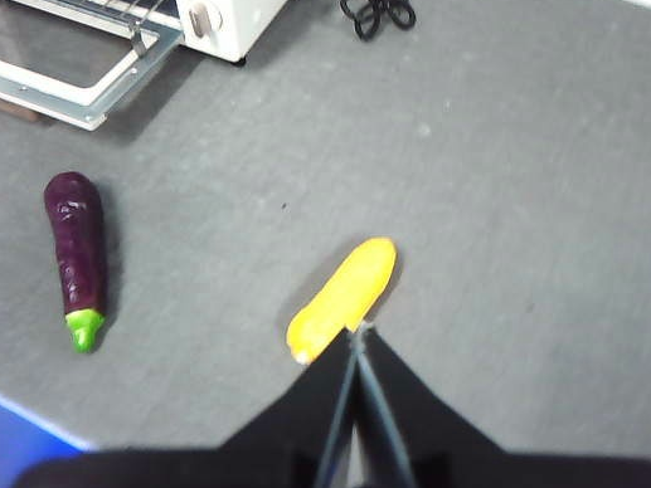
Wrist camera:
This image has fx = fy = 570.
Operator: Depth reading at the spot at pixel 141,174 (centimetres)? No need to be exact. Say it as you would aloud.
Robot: fifty-seven centimetres
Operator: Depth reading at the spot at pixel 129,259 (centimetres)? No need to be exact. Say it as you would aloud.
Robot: fifty-two centimetres
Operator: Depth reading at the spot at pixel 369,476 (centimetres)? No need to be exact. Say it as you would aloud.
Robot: ten centimetres
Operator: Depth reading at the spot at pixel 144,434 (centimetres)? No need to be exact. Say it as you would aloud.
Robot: forty-four centimetres
